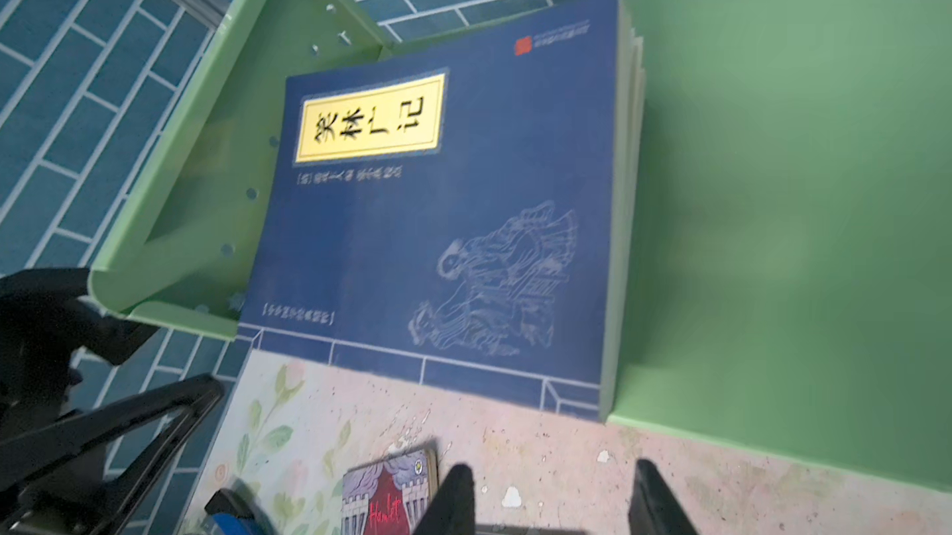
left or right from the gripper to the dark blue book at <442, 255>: left
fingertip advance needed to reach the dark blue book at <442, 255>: 8.8 centimetres
